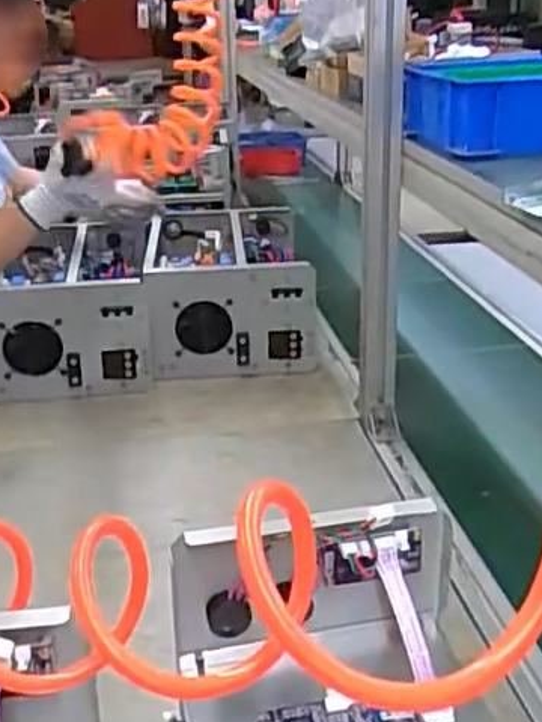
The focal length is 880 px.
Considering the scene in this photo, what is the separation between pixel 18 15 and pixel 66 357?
0.54 metres

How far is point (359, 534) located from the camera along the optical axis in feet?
1.84

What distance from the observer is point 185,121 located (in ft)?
3.47

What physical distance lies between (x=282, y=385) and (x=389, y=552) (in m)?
0.84

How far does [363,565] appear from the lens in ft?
1.81

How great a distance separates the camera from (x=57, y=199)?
3.899 ft

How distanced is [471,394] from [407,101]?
2.117 feet

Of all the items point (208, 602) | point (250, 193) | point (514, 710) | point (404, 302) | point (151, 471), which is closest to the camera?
point (208, 602)

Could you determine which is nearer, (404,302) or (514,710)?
(514,710)

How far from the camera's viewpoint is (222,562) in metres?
0.56

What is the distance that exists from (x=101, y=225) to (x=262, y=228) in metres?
0.30

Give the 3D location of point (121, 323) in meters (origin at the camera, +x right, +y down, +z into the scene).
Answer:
(-0.223, -0.057, 1.302)

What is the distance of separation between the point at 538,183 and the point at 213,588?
1.530 feet

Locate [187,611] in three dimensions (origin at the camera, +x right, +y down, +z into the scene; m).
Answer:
(-0.054, 0.157, 0.570)

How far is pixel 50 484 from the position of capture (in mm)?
1155

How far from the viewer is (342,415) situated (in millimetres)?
1275

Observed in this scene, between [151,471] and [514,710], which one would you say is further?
[151,471]

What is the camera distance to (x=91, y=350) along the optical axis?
51.83 inches

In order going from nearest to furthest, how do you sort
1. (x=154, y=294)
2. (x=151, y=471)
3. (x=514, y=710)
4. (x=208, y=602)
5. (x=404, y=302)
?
(x=208, y=602) → (x=514, y=710) → (x=151, y=471) → (x=154, y=294) → (x=404, y=302)

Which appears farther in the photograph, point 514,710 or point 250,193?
point 250,193

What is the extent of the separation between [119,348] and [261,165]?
1.50 meters

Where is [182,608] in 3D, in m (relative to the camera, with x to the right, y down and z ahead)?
(-0.056, 0.155, 0.569)

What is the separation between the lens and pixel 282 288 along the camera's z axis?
52.63 inches
